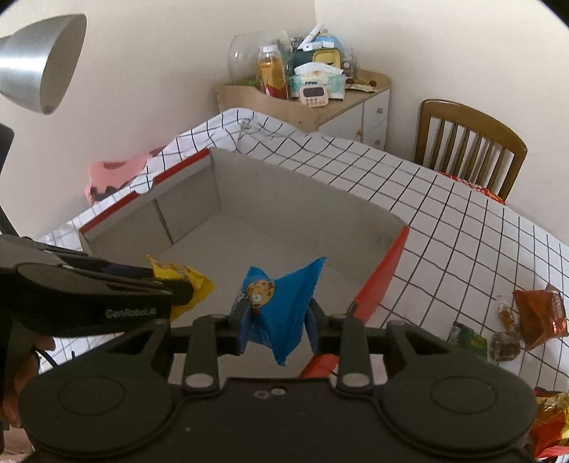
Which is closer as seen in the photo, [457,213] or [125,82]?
[457,213]

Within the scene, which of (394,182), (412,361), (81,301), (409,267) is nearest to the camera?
(412,361)

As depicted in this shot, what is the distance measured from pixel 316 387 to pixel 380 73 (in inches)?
45.72

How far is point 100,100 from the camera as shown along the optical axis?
0.449 m

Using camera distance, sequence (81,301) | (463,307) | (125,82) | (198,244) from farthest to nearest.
(125,82)
(198,244)
(463,307)
(81,301)

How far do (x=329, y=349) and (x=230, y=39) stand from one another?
0.861 m

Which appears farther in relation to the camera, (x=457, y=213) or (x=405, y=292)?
(x=457, y=213)

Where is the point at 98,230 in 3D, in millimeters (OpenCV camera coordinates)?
(-210, -13, 256)

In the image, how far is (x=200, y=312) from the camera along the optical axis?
284 millimetres

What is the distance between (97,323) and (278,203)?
25.3 cm

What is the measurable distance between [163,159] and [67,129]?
0.264m

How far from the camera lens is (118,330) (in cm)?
9.8

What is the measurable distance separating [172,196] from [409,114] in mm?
1007

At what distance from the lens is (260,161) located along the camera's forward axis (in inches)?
11.71

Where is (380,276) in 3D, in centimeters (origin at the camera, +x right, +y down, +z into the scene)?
(7.5, 2.5, 18.6)

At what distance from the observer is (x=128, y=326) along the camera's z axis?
0.337 feet

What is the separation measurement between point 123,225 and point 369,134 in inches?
33.81

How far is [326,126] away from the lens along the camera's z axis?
0.607 meters

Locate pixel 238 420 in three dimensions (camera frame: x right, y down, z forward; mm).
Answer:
(-8, 36, 44)

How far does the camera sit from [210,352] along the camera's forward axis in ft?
0.230

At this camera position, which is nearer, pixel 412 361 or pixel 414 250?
pixel 412 361

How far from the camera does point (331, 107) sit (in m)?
0.642

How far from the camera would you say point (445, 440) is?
0.032 metres
